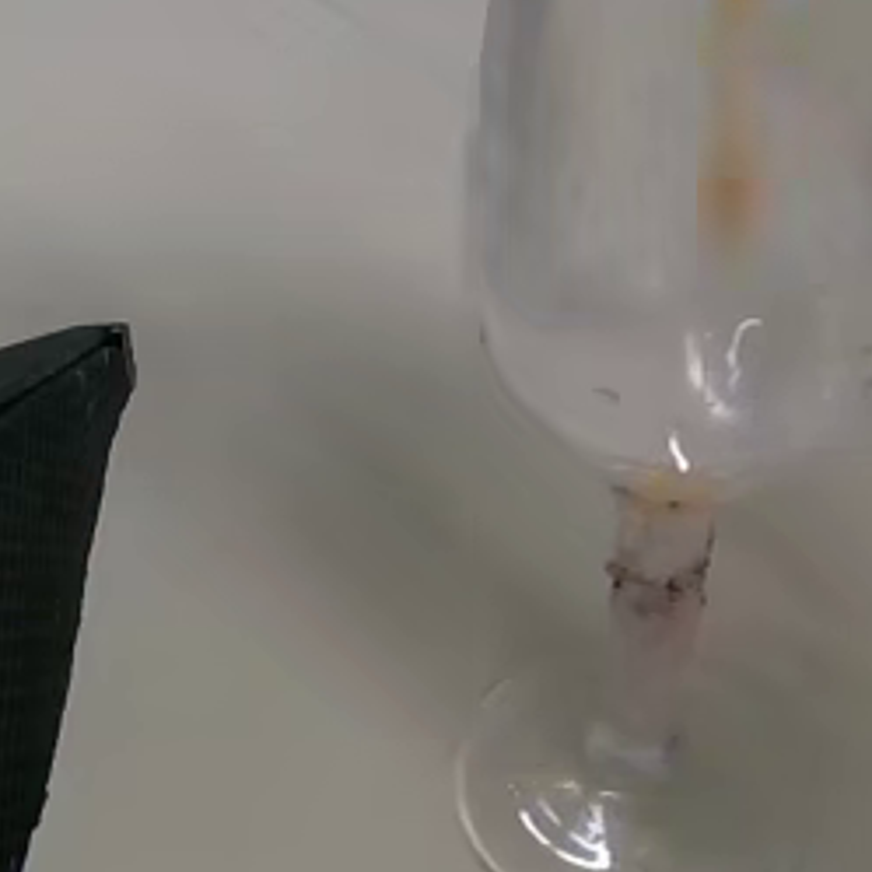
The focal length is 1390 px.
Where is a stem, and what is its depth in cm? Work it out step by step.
Pixel: (663, 548)
Opposite edges: (612, 630), (695, 640)
Span in the image = sqrt((695 - 612)**2 + (640 - 630)**2) = 84 px
Physical span ~ 1.5 cm
Distance from the camera = focal length * physical span / span in the image = 1390 * 1.5 / 84 = 24.8 cm
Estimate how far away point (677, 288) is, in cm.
18.8
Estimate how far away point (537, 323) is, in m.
0.20
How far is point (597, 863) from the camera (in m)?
0.25
